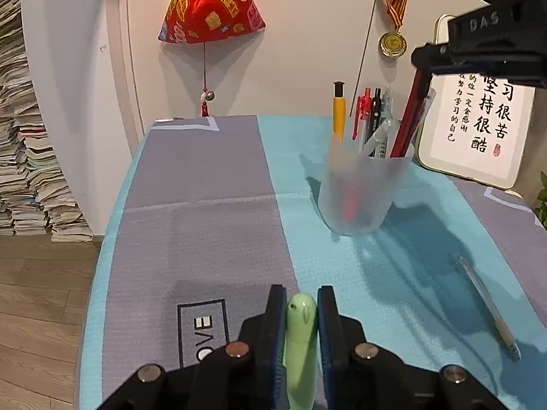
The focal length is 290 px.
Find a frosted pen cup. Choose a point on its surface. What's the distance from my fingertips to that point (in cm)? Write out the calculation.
Where the fingertips would meet: at (304, 297), depth ≈ 13.1 cm
Frosted pen cup: at (359, 188), depth ≈ 24.0 cm
Forward = object depth − fingertip depth = 24.0 − 13.1 = 10.9 cm
Right of the fingertips ≈ 4.6 cm
Down from the fingertips ≈ -6.4 cm
Distance = √(forward² + right² + down²) = √(10.9² + 4.6² + (-6.4)²) = 13.5 cm
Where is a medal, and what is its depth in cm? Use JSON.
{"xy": [393, 46], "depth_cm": 54.5}
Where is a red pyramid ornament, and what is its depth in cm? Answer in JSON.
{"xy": [210, 5], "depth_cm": 32.5}
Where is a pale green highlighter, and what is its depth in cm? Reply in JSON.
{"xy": [299, 357], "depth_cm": 10.9}
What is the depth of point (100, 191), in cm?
63.3
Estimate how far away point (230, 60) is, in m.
0.532
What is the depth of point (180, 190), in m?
0.296
